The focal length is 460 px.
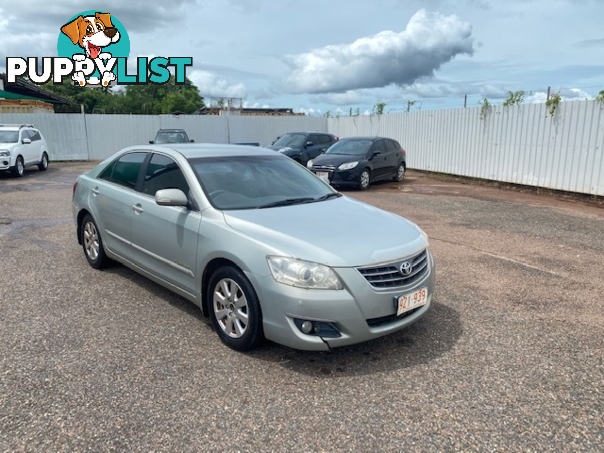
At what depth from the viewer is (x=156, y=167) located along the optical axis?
457 cm

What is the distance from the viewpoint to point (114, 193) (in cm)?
498

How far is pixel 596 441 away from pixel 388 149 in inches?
496

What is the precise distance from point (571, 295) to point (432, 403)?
9.23 feet

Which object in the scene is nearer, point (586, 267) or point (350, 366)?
point (350, 366)

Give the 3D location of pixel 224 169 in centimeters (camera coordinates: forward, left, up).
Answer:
(437, 72, 53)

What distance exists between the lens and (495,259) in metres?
6.19

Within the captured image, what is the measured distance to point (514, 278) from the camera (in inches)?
213

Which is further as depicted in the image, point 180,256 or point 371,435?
point 180,256

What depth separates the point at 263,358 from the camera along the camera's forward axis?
346cm

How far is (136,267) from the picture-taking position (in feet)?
15.3

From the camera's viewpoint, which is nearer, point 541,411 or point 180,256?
point 541,411

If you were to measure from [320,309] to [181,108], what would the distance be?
70.2 m

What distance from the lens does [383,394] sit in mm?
3023

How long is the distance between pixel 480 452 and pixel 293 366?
1360mm

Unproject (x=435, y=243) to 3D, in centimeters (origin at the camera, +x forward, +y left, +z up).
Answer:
(709, -203, -26)

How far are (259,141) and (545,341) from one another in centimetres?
2480

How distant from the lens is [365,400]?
296 cm

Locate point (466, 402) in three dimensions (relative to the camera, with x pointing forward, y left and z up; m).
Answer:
(2.93, -1.04, -1.11)

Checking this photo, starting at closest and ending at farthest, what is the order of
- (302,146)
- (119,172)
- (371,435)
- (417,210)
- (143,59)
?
(371,435) < (119,172) < (417,210) < (302,146) < (143,59)

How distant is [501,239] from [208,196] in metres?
5.30

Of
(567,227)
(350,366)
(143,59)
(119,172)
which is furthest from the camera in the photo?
(143,59)

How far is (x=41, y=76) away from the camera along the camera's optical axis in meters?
20.5
